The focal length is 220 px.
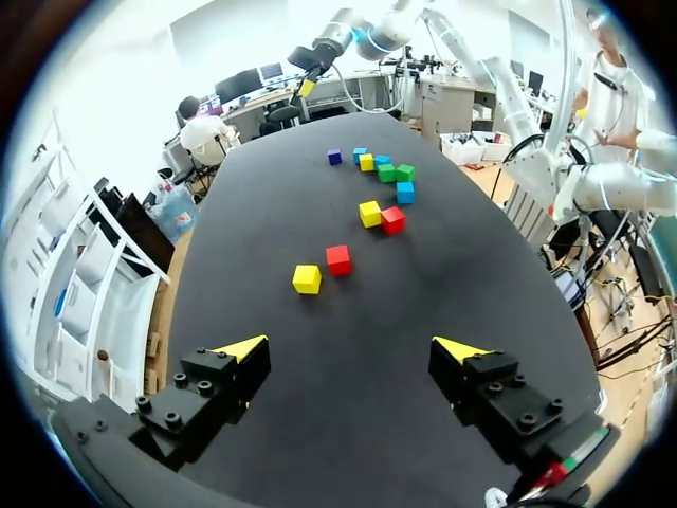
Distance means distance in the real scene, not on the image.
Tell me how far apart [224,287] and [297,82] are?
2927 millimetres

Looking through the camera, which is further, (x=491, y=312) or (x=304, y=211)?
(x=304, y=211)

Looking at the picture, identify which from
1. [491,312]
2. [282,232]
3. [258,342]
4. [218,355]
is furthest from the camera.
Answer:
[282,232]

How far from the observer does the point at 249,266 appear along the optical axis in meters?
0.365

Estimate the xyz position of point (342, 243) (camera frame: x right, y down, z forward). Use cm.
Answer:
(-1.1, -2.5, 36.9)

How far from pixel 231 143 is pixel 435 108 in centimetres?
204.9

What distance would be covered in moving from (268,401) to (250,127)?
10.342ft

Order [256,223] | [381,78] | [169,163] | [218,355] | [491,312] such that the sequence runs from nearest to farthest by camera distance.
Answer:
[218,355] → [491,312] → [256,223] → [169,163] → [381,78]

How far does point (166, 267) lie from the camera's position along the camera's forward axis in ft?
4.953

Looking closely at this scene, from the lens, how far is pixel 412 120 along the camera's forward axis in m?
2.358

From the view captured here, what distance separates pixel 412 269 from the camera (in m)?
0.321

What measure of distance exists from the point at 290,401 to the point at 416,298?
21.3 centimetres

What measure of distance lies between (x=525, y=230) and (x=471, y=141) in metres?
1.624

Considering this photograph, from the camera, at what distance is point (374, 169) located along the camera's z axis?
491 mm

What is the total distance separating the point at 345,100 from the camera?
2.261m

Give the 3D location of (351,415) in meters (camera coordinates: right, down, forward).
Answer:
(0.003, 0.178, 0.210)

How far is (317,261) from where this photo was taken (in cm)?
35.2

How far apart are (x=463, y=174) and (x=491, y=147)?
187.3 cm

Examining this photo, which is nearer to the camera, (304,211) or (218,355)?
(218,355)

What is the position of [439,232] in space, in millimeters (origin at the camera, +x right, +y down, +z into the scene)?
(155, -46, 358)

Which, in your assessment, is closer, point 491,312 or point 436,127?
point 491,312

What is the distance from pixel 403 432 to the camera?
0.189 metres

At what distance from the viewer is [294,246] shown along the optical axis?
0.380 meters
